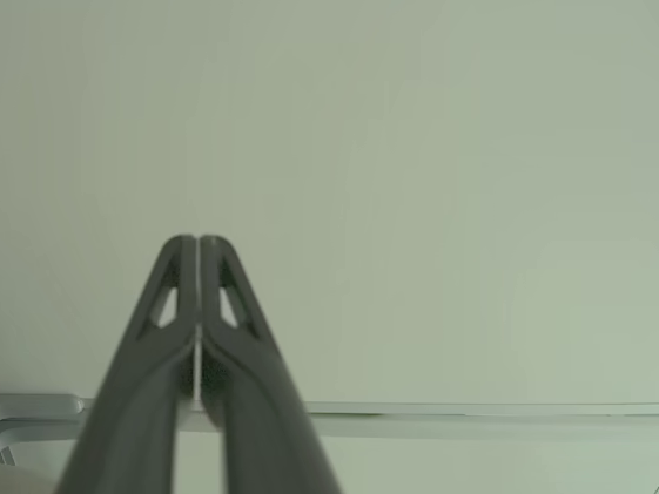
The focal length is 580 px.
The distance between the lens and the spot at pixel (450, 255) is 79cm.
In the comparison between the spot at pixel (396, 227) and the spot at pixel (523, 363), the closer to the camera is the spot at pixel (396, 227).
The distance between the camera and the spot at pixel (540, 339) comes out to 90cm.
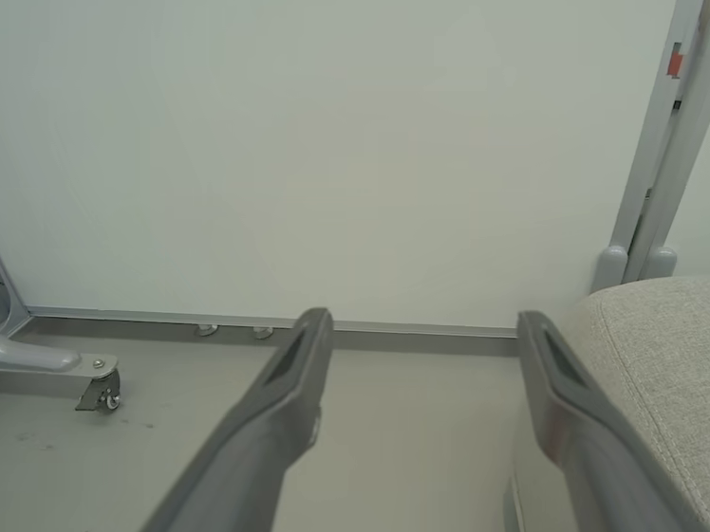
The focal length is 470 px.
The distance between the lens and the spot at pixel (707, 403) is 26cm.
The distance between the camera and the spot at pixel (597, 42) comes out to 52cm.
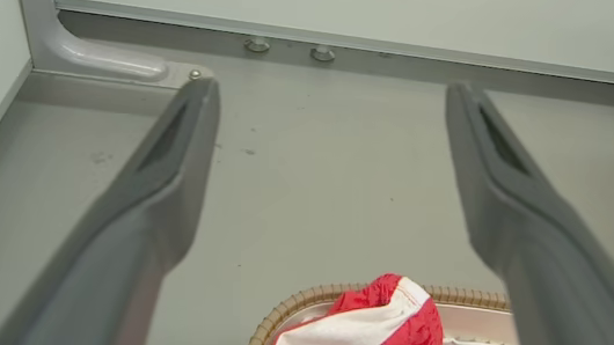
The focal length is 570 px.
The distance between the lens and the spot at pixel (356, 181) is 73cm.
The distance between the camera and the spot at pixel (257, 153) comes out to 73cm.
